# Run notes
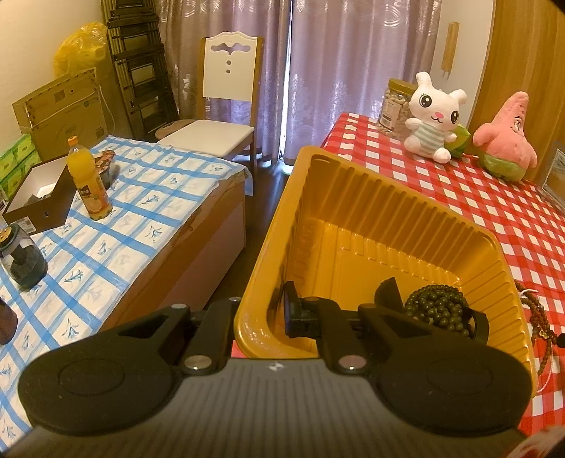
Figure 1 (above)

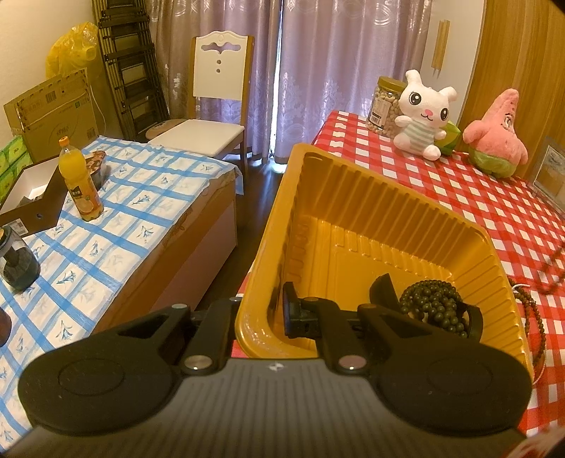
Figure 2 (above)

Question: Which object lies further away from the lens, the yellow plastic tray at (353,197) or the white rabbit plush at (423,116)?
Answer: the white rabbit plush

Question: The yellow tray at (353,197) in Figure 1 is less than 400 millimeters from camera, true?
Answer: yes

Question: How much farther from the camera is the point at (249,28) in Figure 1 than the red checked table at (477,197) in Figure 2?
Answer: 832 millimeters

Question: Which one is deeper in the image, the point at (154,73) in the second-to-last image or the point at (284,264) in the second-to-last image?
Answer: the point at (154,73) in the second-to-last image

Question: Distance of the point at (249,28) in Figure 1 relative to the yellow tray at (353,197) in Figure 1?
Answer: 1540 millimeters

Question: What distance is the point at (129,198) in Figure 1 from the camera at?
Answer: 765 millimeters

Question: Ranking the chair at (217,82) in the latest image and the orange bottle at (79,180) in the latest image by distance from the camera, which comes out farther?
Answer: the chair

